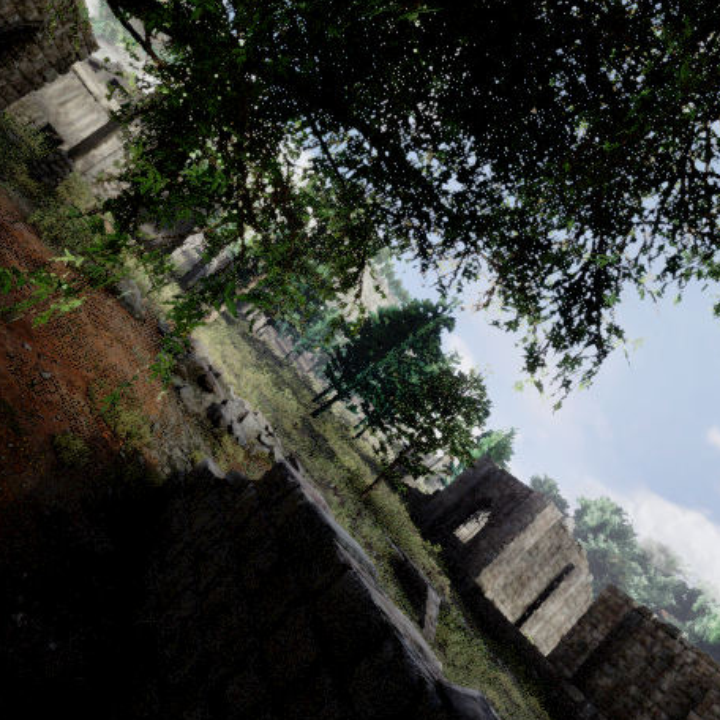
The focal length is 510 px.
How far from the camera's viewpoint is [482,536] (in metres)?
28.6

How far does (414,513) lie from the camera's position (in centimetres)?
3242

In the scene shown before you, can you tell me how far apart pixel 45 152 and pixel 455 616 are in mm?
23160

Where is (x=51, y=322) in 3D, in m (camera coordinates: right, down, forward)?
(-5.09, -0.61, 8.19)

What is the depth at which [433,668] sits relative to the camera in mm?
3538

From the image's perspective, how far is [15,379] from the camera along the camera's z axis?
6533 millimetres

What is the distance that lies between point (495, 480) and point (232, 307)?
31390 millimetres

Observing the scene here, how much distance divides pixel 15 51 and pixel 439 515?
28726 mm

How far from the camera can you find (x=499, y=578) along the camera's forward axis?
89.6 ft

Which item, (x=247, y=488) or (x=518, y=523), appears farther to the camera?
(x=518, y=523)

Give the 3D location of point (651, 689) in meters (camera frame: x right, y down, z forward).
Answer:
(10.91, 12.31, 19.82)

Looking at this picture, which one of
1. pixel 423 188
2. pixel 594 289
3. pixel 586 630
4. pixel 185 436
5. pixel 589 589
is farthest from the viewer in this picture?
pixel 589 589

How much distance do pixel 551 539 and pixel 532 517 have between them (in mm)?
2515

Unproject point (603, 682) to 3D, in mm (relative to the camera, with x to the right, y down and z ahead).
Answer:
(9658, 12770, 20909)

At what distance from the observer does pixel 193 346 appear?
46.3 ft

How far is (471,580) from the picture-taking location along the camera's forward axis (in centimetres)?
2667

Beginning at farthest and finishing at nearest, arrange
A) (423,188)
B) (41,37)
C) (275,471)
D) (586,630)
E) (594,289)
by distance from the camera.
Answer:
(586,630) > (41,37) > (275,471) > (423,188) > (594,289)

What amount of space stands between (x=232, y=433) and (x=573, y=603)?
27199 mm

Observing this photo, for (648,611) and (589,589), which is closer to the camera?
(648,611)

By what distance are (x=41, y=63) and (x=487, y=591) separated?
29133 mm

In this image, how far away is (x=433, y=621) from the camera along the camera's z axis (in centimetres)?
1609

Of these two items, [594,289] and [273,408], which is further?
[273,408]

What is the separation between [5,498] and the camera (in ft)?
17.0
